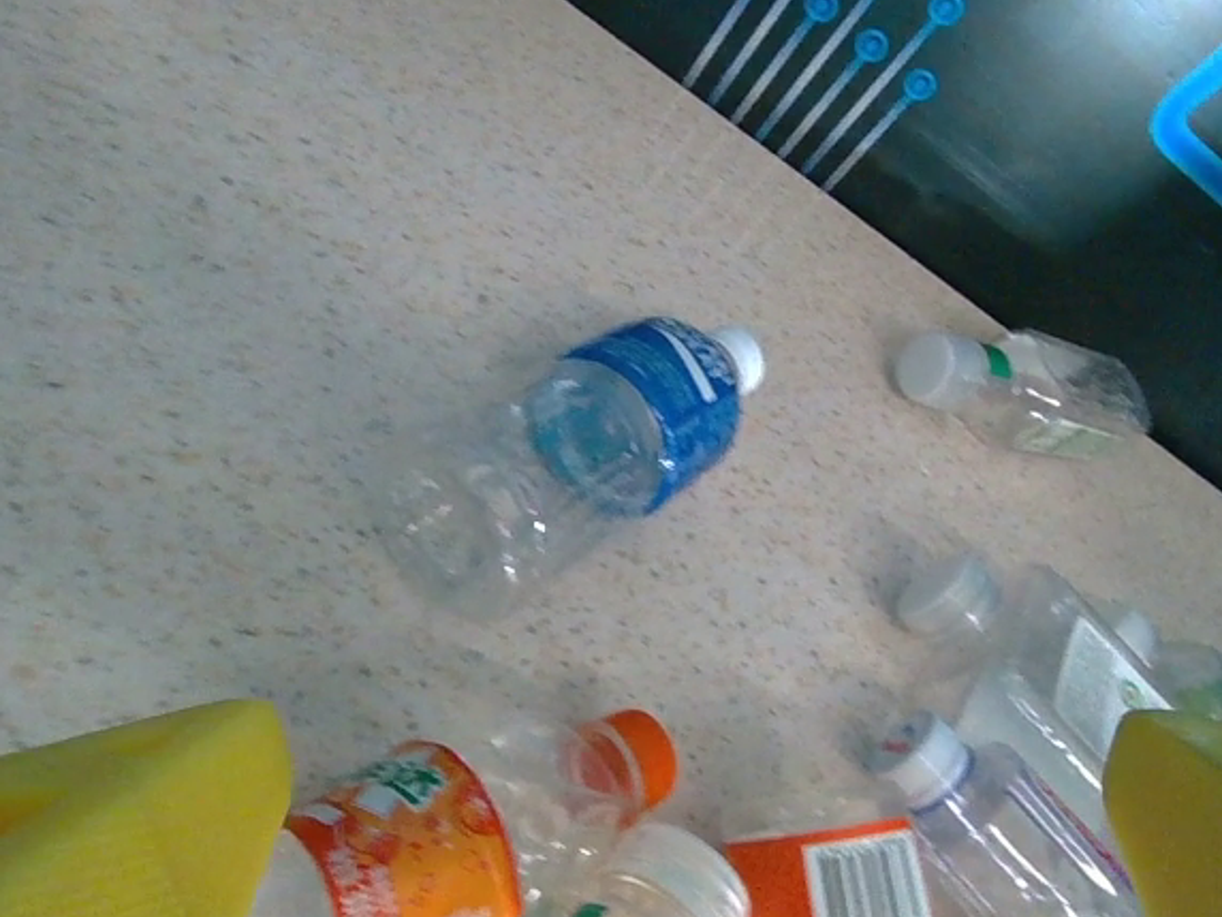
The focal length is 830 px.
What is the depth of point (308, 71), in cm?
34.6
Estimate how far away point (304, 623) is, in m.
0.238
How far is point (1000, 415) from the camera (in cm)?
46.5
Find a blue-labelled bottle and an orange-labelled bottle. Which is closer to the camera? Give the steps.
Blue-labelled bottle: at (631, 413), depth: about 26.1 cm
Orange-labelled bottle: at (409, 853), depth: about 17.2 cm
Comparison: 17.2 < 26.1
Closer to the camera: orange-labelled bottle
